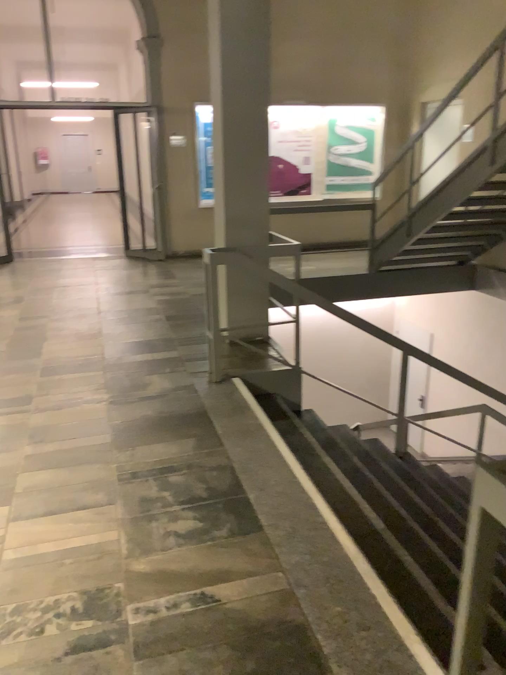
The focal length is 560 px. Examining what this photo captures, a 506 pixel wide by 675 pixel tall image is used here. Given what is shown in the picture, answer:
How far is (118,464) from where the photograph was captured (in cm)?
281

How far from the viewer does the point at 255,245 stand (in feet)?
14.6

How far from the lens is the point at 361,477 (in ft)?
10.8

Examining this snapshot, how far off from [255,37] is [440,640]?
3833 mm

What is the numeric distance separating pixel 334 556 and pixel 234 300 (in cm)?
255

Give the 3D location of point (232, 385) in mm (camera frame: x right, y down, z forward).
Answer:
(-136, 372, 3785)

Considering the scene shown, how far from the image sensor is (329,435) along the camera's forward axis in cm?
386

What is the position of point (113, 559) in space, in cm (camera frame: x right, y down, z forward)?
(-53, 88, 215)

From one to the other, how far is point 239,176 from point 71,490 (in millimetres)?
2688

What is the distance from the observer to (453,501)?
360 cm

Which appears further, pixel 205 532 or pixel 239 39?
pixel 239 39

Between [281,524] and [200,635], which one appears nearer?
[200,635]

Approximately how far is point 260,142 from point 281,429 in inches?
86.0

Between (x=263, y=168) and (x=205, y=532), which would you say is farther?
(x=263, y=168)

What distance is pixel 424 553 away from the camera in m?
2.64

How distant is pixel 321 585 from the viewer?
201 cm

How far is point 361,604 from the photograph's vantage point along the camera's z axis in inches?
76.2

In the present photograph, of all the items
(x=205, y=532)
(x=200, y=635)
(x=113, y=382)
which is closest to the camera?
(x=200, y=635)

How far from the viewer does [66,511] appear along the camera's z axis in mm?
2436

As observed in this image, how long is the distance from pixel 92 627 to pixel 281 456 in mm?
1305

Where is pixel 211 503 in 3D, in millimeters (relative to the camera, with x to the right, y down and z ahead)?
(-183, 774, 2490)

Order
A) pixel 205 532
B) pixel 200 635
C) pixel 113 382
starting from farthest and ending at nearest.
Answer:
pixel 113 382, pixel 205 532, pixel 200 635

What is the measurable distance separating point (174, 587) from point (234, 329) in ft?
8.46
